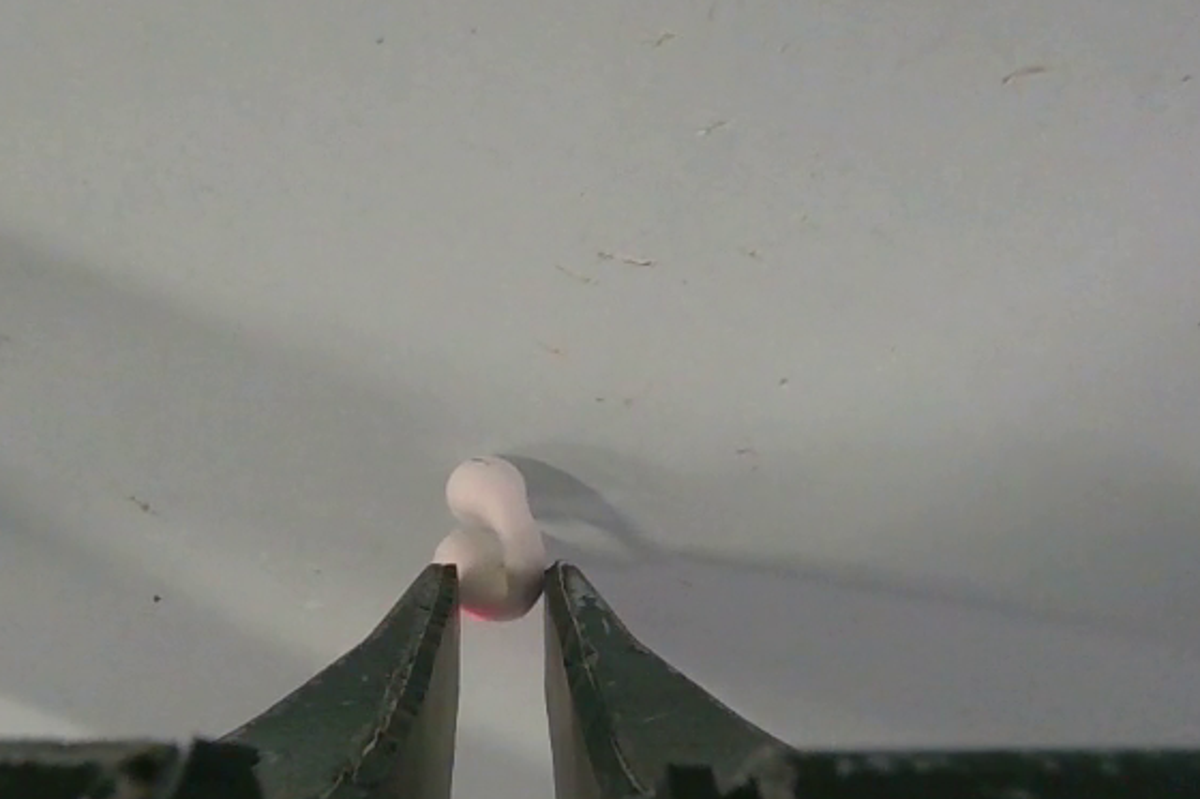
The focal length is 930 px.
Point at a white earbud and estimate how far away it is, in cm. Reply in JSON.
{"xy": [491, 547], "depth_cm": 16.1}
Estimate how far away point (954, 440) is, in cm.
13.6
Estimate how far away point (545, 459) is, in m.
0.153
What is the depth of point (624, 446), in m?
0.148
